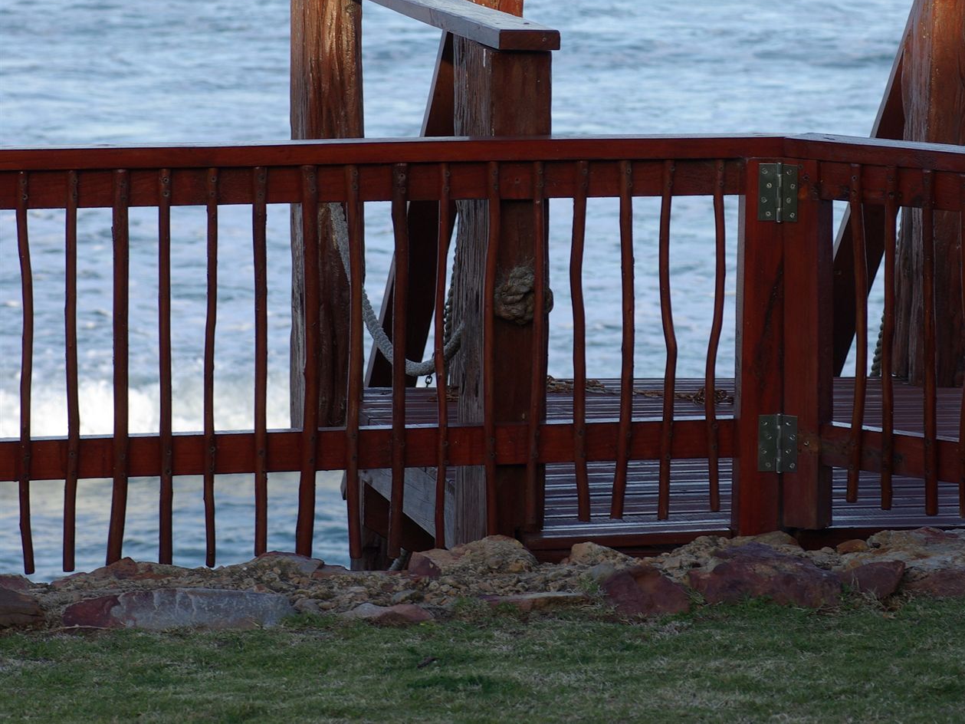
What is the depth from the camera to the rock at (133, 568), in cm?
860.9
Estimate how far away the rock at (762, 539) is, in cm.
928.1
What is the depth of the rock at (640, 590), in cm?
815.6
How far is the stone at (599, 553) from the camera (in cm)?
912.5
